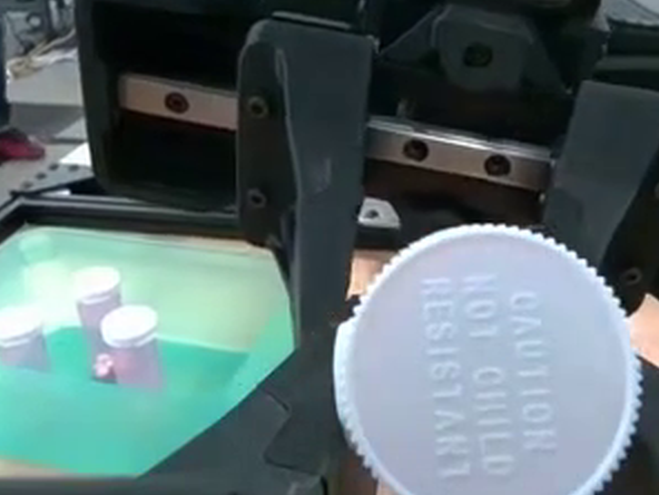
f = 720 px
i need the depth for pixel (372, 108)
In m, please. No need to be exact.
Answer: About 0.18 meters
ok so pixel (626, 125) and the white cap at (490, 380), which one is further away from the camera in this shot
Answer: Pixel (626, 125)
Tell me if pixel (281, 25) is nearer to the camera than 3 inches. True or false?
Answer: False
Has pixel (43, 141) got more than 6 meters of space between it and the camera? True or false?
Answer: False
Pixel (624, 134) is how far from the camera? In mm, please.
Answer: About 144 millimeters
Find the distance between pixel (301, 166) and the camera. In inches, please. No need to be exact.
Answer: About 6 inches
